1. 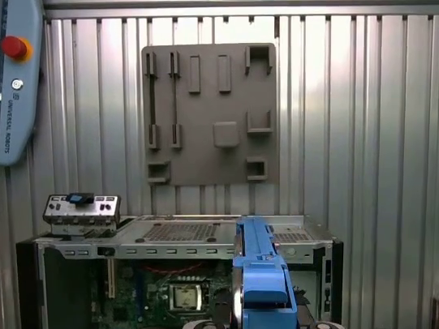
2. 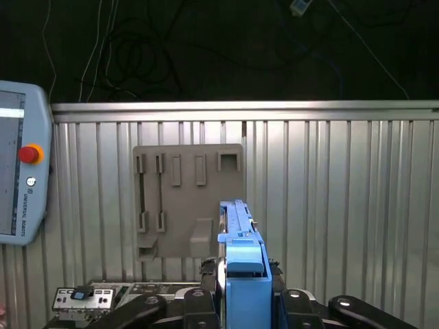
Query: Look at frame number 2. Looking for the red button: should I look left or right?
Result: left
